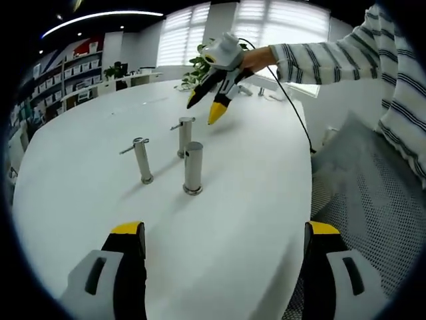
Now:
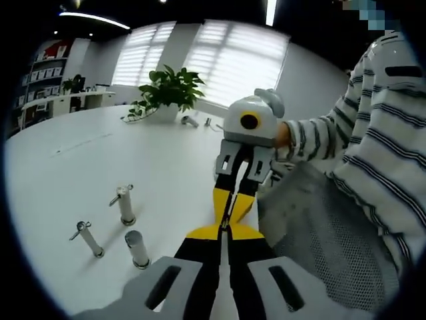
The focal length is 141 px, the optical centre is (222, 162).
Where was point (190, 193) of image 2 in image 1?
[247, 141]
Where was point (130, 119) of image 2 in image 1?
[184, 88]
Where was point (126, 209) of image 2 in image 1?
[186, 139]
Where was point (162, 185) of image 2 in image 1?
[220, 133]
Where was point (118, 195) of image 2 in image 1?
[181, 122]
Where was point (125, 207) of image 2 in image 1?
[186, 137]
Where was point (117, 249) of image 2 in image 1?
[168, 179]
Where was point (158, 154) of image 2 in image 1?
hidden
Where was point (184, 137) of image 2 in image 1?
[239, 102]
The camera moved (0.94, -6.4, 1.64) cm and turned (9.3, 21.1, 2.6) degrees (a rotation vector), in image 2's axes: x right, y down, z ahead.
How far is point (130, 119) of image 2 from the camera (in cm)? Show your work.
Same point in image 1: (184, 88)
Lens distortion: too large to triangulate
Depth by eye ≈ 62.3 cm
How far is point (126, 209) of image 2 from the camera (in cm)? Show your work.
Same point in image 1: (186, 139)
Lens distortion: too large to triangulate
Depth by eye ≈ 15.9 cm
